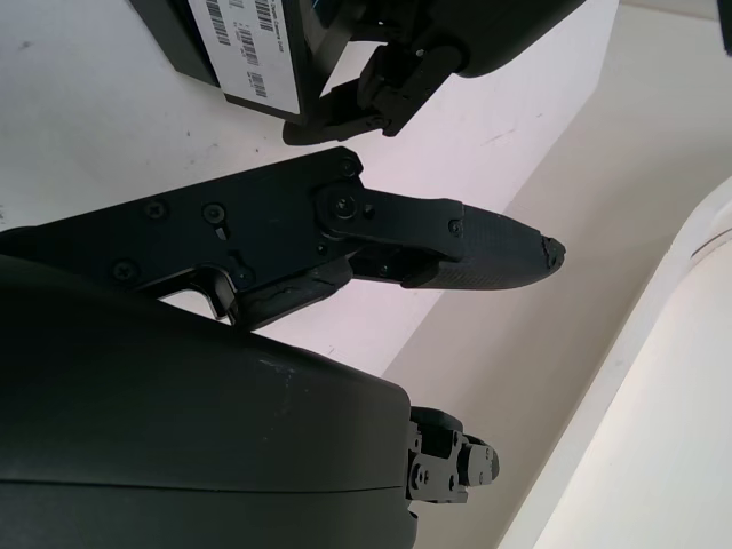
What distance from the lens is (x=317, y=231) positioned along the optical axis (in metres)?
0.08

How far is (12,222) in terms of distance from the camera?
191mm

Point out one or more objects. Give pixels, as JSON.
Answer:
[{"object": "black box", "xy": [230, 47]}, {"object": "white table", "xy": [80, 137]}]
